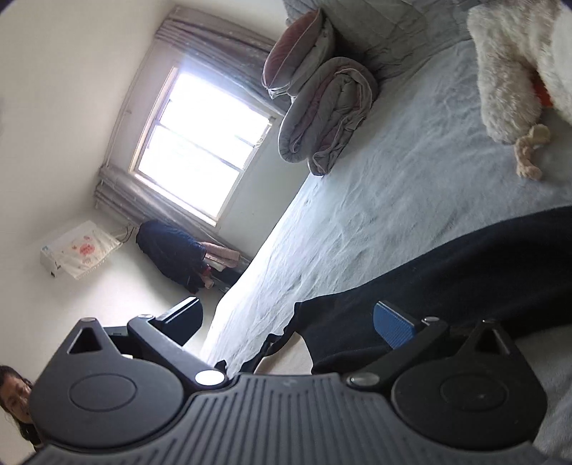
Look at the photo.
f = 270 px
(1) If you stretched a string from the surface at x=246, y=169 straight to the surface at x=306, y=43, how long would it be?
[a] 74.2 in
[b] 36.8 in
[c] 18.2 in
[d] 9.0 in
Solution: a
(2) the surface at x=419, y=116 vs the surface at x=246, y=169, which is further away
[a] the surface at x=246, y=169
[b] the surface at x=419, y=116
Solution: a
(3) When you look at this photo, can you tell me which of the two, the surface at x=270, y=153 or the surface at x=284, y=347, is positioned farther away from the camera that took it?
[a] the surface at x=284, y=347
[b] the surface at x=270, y=153
Solution: b
(4) In this picture, how far from the camera is the surface at x=422, y=61?
[a] 13.0 in
[b] 18.8 in
[c] 27.3 in
Solution: b
(5) I need to know which of the surface at x=207, y=219 and the surface at x=306, y=43 is farther from the camera.
[a] the surface at x=306, y=43
[b] the surface at x=207, y=219
Solution: b
(6) What's the length of the vector from the surface at x=270, y=153 to the surface at x=207, y=219?
[a] 41.6 in
[b] 84.2 in
[c] 20.6 in
[d] 170.3 in
Solution: a
(7) Estimate the real-world distance between the surface at x=419, y=116 and the surface at x=422, y=61.
[a] 3.9 in
[b] 5.9 in
[c] 13.5 in
[d] 8.9 in
Solution: d
